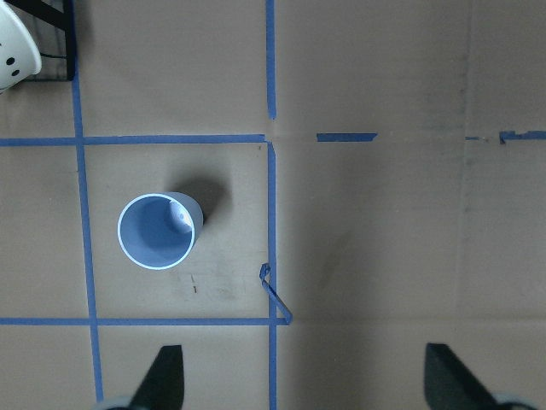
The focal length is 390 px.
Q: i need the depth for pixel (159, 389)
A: 0.116 meters
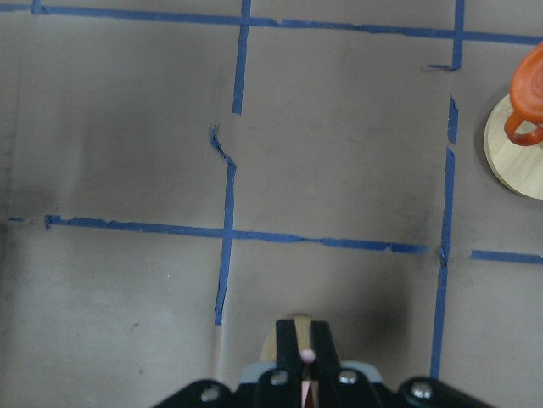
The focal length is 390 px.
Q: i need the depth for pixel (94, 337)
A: 0.437 meters
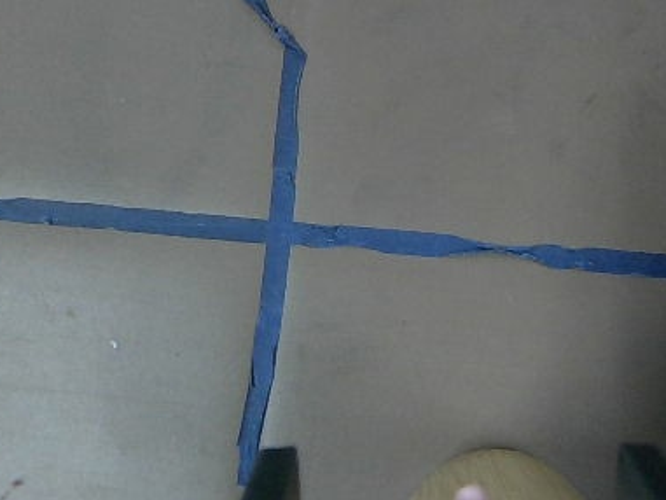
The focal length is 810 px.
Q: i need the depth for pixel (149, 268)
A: 0.341 meters
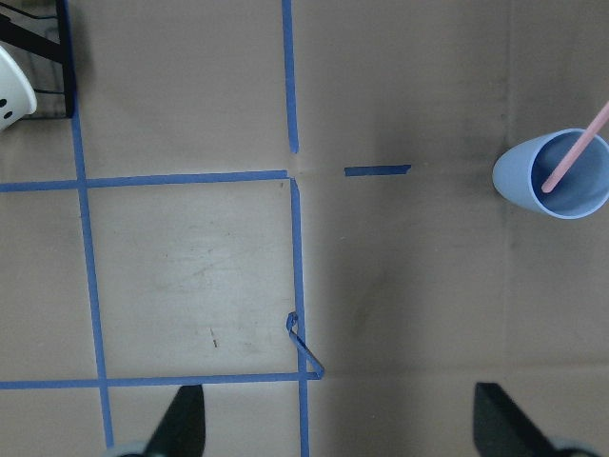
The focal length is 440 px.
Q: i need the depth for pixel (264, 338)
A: 0.517 meters
